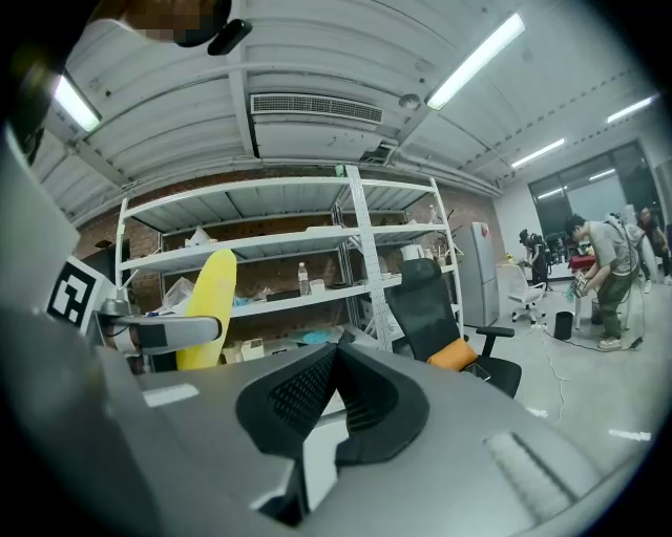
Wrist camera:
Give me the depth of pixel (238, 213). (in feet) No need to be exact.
4 feet.
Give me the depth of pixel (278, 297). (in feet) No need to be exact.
3 feet.
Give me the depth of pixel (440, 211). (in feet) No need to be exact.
5 feet.
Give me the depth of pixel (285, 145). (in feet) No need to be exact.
5 feet.
